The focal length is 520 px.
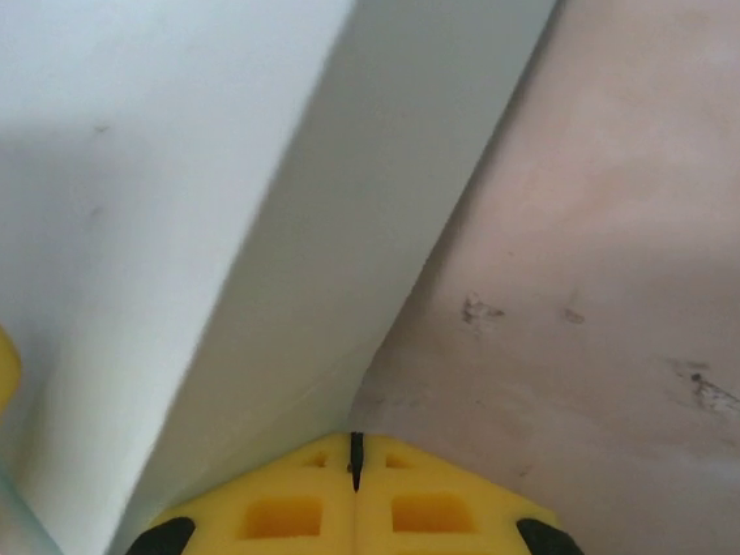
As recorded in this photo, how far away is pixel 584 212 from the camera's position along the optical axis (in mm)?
86

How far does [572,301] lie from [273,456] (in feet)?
0.181

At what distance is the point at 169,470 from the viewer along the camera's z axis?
68 mm

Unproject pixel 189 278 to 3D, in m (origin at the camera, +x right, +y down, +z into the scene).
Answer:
(-0.023, 0.000, 0.066)

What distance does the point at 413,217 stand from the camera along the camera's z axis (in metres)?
0.082

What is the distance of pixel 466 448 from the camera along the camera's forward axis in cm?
9.4

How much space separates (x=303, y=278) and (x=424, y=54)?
35 millimetres

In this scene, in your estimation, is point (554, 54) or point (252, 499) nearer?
point (252, 499)

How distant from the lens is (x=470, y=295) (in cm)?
9.6

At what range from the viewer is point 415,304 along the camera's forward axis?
0.101m

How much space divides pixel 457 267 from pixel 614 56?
0.144 feet

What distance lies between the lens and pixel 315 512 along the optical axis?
0.070 metres

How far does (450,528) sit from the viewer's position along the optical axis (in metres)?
0.072

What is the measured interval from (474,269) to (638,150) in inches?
1.30

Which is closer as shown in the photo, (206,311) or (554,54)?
(206,311)

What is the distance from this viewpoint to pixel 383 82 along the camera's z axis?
6.7 cm

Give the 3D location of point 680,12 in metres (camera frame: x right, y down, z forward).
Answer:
(0.049, -0.042, 0.081)

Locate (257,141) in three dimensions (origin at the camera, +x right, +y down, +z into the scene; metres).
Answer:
(-0.014, -0.017, 0.063)

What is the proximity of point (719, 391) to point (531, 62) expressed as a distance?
6.2cm

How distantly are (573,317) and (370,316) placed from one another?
0.111 ft

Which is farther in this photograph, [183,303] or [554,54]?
[554,54]
